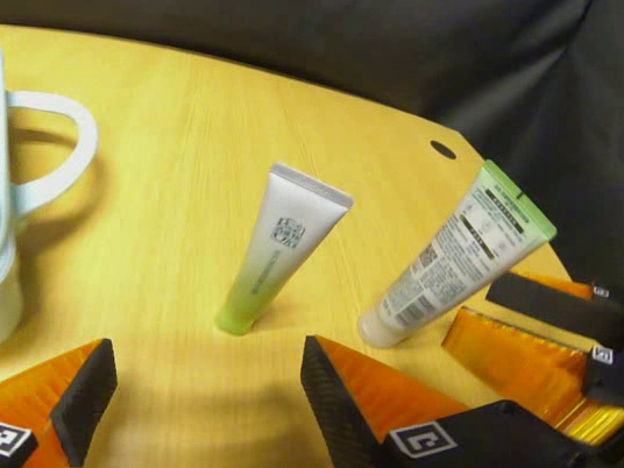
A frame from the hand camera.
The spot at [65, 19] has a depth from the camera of 40.7 centimetres.
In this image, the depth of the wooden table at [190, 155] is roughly 32.9 centimetres.
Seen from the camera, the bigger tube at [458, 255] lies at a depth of 20.7 centimetres.
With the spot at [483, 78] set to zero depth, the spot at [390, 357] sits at -37.1 centimetres.
